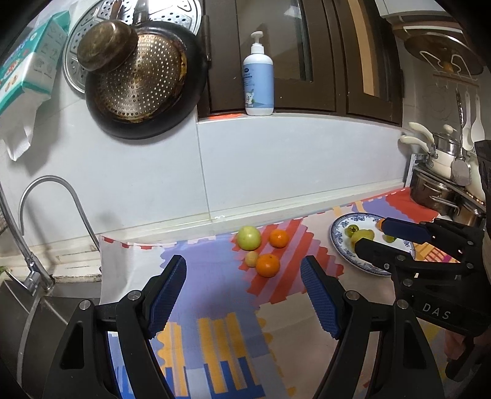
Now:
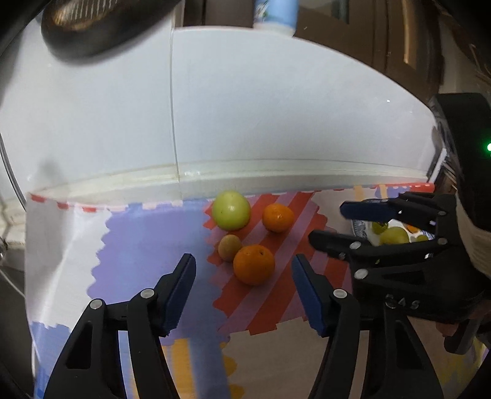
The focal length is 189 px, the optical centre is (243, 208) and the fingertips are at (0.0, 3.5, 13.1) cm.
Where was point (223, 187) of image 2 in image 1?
[241, 224]
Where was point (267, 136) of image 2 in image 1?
[265, 186]
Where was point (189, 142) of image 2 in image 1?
[216, 197]
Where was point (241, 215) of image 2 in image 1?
[256, 239]
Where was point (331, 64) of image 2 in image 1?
[302, 127]
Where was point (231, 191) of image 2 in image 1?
[247, 226]
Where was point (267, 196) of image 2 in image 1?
[270, 225]
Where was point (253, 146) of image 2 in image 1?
[258, 193]
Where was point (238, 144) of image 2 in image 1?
[248, 193]
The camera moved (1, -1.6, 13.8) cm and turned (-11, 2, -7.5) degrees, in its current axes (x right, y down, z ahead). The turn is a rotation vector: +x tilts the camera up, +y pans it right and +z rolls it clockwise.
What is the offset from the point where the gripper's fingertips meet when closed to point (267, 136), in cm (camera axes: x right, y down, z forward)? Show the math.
Match in image 1: (265, 186)
Lens distortion: too large to triangulate
Depth ≈ 24.5 cm
Right of the camera ≈ 3.2 cm
Down from the camera ≈ -10.0 cm
From the fingertips = (right, down, depth) - fingertips = (3.2, -10.0, 24.5) - (0.0, 3.5, 13.1) = (3.2, -13.5, 11.4) cm
Would the fingertips close on that exact spot? no
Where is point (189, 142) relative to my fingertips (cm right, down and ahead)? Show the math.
Match in image 1: (216, 197)
Lens distortion: too large to triangulate
Depth ≈ 22.8 cm
Right of the camera ≈ -7.1 cm
Down from the camera ≈ -8.6 cm
From the fingertips = (right, down, depth) - fingertips = (-7.1, -8.6, 22.8) - (0.0, 3.5, 13.1) = (-7.1, -12.1, 9.7) cm
Would the fingertips close on that exact spot? no
